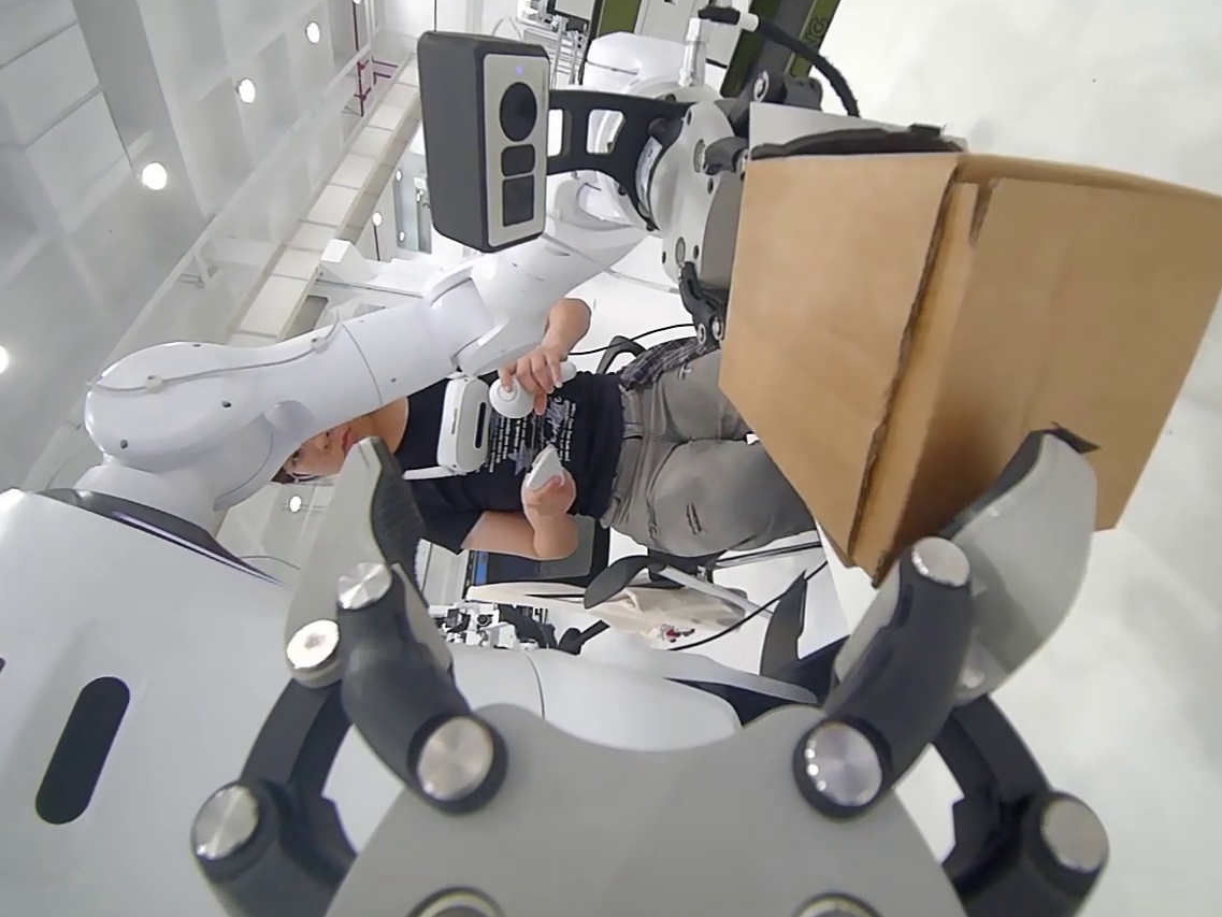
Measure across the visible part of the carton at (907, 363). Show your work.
True span ~ 11.7 cm
Edges: (724, 338), (1175, 400)
Span in pixels = sqrt((1175 - 724)**2 + (400 - 338)**2) = 455 px
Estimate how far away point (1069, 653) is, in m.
0.21
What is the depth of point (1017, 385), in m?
0.09
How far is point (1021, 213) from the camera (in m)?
0.08
